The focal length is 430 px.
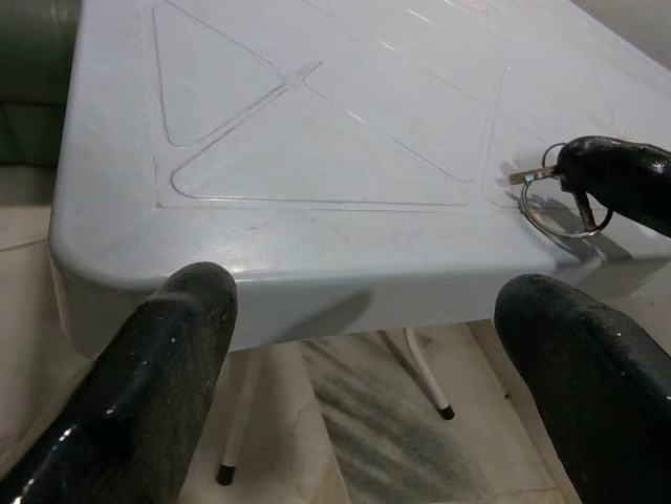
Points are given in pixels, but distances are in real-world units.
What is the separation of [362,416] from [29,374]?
65.4 centimetres

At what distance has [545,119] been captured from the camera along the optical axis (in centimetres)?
31.6

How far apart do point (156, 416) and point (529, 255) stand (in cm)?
18.3

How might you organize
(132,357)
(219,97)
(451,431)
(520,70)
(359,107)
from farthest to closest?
(451,431) → (520,70) → (359,107) → (219,97) → (132,357)

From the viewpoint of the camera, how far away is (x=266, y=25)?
0.28 metres

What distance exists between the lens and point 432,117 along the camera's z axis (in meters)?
0.26

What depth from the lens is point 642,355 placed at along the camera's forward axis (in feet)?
0.21

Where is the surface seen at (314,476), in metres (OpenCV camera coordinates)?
(-0.048, 0.426, 0.813)

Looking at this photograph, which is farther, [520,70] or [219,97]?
[520,70]

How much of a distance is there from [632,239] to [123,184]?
0.857 ft

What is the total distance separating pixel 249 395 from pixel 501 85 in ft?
2.32

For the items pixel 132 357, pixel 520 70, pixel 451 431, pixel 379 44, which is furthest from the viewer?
pixel 451 431

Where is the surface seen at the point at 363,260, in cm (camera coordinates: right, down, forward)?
(0.9, 0.3, 16.1)

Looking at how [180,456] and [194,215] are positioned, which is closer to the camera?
[180,456]

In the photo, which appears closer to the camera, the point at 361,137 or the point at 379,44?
the point at 361,137

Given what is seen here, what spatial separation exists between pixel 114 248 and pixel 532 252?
0.578 ft

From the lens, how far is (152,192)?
5.90 inches

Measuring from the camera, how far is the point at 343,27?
321 millimetres

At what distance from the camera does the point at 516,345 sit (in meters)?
0.09

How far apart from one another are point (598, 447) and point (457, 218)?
0.14 m

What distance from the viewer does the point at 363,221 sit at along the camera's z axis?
0.18 metres

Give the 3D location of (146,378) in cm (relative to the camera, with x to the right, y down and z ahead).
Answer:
(-2.7, 1.8, 6.0)

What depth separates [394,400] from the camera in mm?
941
